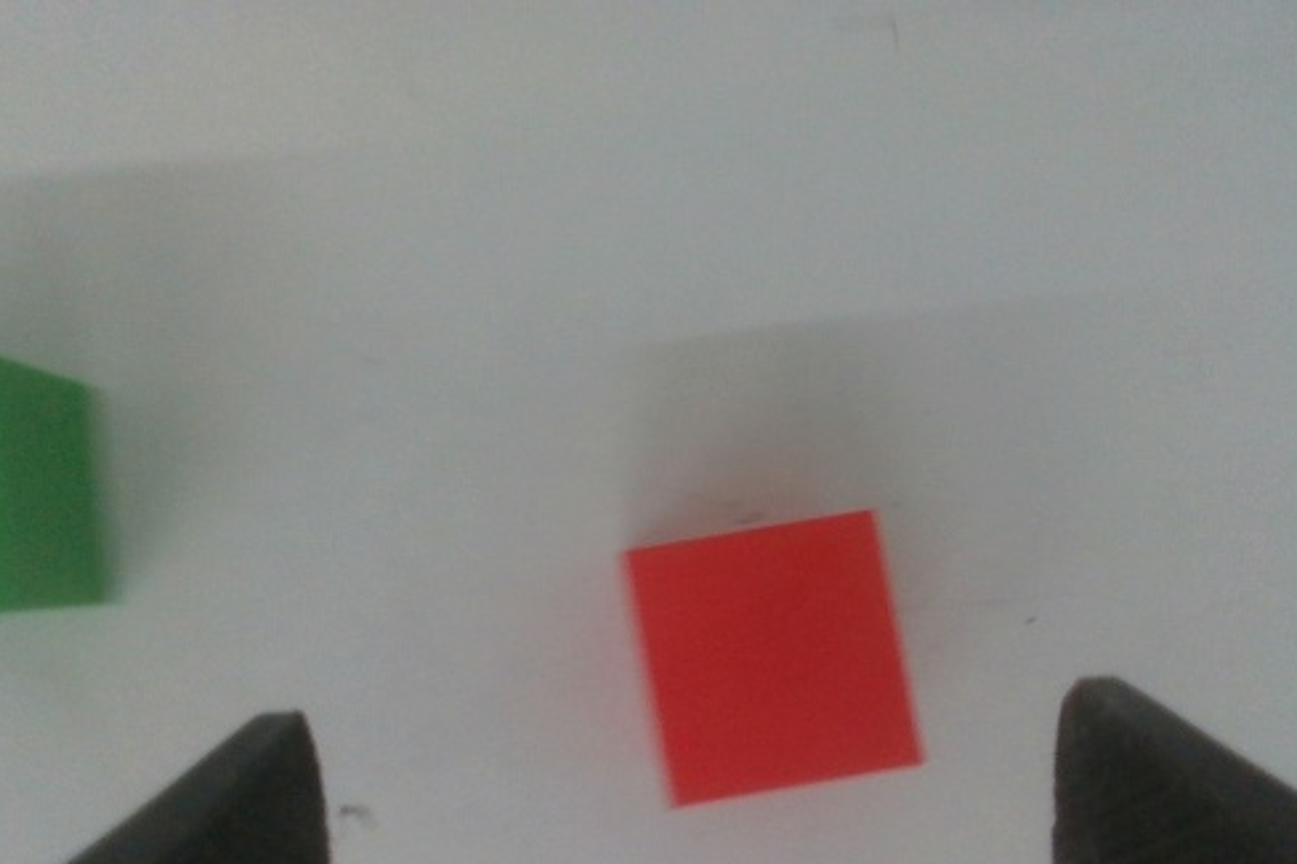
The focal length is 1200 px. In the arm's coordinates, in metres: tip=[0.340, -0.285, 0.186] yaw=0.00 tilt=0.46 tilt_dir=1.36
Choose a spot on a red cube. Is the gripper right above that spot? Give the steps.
Red cube: at (772, 655)
Going straight down, the gripper lands at: (621, 674)
Offset right in the image ≈ 0.025 m
Offset up in the image ≈ 0.006 m
Image right, in the arm's axes = (cos(yaw), sin(yaw)) = (cos(0.00), sin(0.00)) = (1.000, 0.000)
Image up, in the arm's axes = (-sin(yaw), cos(yaw)) = (0.000, 1.000)
Move = offset right × image right + offset up × image up = 0.025 × (1.000, 0.000) + 0.006 × (0.000, 1.000) = (0.025, 0.006) m
Target = tip + move = (0.340, -0.285) + (0.025, 0.006) = (0.365, -0.279) m
Distance to move = √(0.025² + 0.006²) = 0.026 m
Lined up (within 0.02 m)? 0.026 ≥ 0.02, so no
